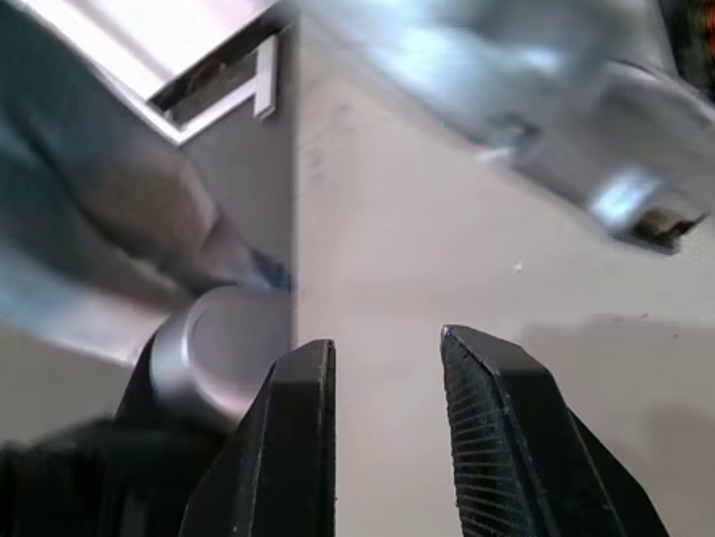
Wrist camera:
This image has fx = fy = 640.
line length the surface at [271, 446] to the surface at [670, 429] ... 3.3 inches
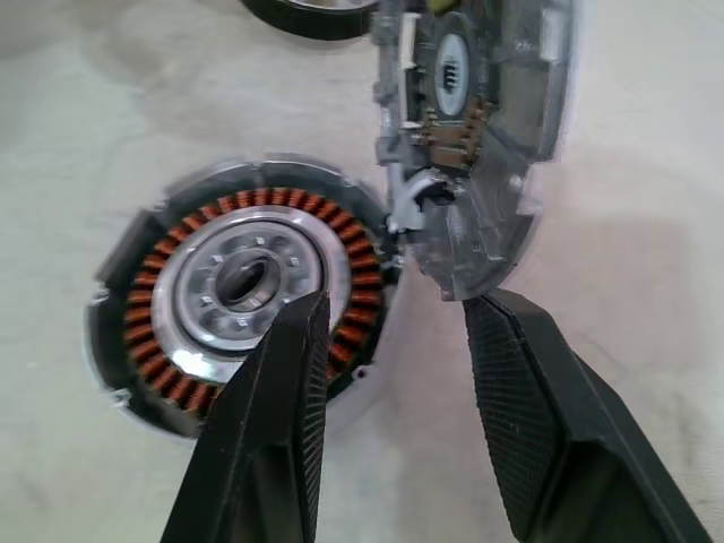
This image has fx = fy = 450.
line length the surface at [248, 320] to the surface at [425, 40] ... 3.5 inches
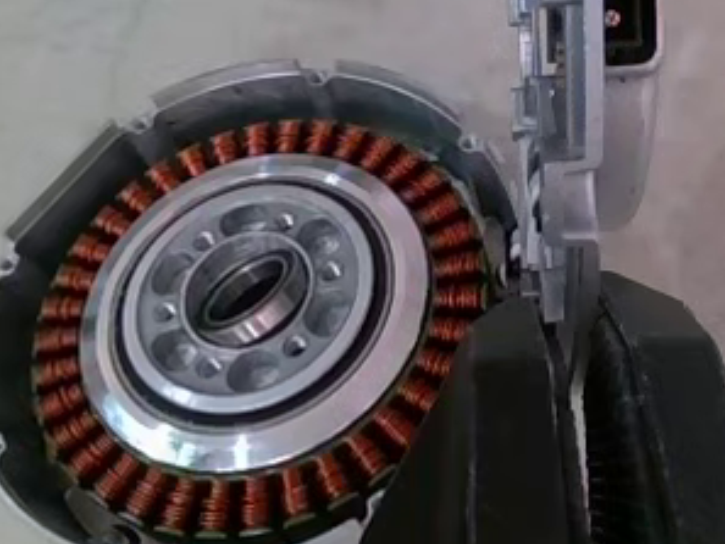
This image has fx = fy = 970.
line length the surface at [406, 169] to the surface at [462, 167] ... 0.4 inches
